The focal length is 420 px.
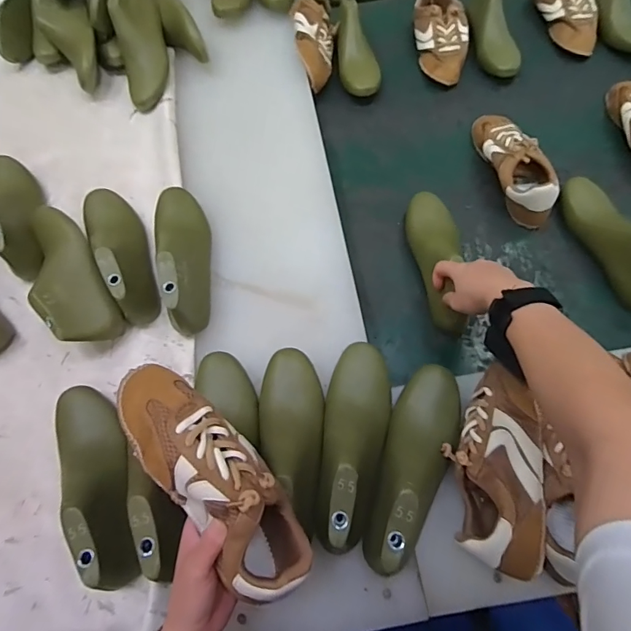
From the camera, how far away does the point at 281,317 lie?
585mm

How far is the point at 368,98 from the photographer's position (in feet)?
2.616

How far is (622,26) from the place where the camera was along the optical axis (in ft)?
2.614

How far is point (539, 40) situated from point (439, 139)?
1.131 ft

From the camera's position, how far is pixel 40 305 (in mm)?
522

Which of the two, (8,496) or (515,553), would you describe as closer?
(515,553)

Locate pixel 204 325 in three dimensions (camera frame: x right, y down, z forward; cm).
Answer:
(-14.7, 1.3, 56.3)

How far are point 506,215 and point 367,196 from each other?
22.6cm

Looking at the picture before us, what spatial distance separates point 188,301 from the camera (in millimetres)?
537

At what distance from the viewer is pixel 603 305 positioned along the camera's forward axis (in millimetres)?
626

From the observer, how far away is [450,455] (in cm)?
46.1

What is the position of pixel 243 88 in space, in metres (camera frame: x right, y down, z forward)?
(-0.125, -0.398, 0.744)

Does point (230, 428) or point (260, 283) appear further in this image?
point (260, 283)

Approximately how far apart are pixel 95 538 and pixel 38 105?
776 mm

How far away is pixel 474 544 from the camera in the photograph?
0.414 meters

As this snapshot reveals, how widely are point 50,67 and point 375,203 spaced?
66.9 cm

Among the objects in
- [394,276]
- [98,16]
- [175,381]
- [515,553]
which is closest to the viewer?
[175,381]

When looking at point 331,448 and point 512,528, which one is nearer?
point 512,528

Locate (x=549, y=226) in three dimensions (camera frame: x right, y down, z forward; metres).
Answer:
(0.363, -0.139, 0.660)

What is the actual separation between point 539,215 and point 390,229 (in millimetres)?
235

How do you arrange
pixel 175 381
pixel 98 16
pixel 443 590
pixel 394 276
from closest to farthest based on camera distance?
pixel 175 381, pixel 443 590, pixel 394 276, pixel 98 16

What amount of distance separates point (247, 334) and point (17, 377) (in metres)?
0.313

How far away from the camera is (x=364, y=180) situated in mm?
717
